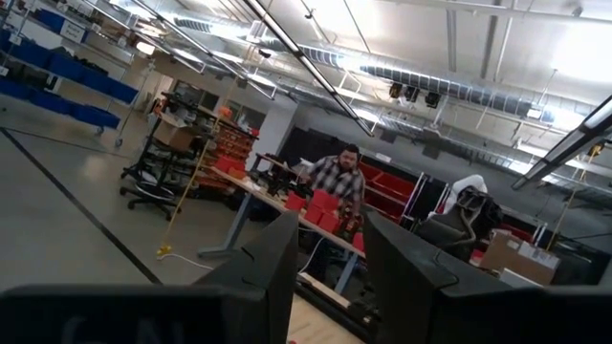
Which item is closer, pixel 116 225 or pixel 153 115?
pixel 116 225

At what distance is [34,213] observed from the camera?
7.437 feet

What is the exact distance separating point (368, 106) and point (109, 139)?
4036 mm

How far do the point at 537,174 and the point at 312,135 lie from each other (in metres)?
3.144

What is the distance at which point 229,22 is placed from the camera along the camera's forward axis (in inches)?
167.59

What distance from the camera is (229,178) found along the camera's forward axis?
2.845 meters

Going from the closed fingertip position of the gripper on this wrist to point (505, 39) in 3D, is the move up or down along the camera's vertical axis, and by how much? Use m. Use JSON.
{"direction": "up", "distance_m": 1.236}

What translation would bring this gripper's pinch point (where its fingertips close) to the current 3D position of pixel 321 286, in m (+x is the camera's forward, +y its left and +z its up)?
(0.861, -0.033, -0.331)

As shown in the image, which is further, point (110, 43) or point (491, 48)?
point (110, 43)

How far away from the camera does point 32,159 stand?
3197 mm

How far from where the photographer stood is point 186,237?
3.133m

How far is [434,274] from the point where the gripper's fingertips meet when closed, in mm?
48

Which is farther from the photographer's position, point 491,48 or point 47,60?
point 47,60

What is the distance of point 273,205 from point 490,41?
2.495m

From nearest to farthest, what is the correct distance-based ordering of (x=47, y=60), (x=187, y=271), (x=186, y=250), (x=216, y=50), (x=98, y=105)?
(x=187, y=271) < (x=186, y=250) < (x=47, y=60) < (x=98, y=105) < (x=216, y=50)

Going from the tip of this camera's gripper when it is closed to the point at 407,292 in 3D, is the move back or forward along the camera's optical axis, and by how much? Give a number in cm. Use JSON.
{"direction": "back", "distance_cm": 3.7}

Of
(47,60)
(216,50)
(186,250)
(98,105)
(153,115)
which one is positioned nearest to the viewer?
(186,250)

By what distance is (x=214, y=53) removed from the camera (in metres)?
4.985

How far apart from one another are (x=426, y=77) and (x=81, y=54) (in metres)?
4.508

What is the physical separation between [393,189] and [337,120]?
4.971 ft

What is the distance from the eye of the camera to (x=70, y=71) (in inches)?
153.32

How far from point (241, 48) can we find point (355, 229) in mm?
3900

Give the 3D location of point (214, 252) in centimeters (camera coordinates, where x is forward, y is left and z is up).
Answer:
(300.4, 90.7, -76.0)

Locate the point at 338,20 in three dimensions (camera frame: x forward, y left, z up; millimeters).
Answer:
(3555, -347, 1780)

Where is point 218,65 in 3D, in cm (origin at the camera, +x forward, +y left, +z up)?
(525.7, 152.4, 186.3)

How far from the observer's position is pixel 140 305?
0.034 m

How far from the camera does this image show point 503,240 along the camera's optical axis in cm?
244.3
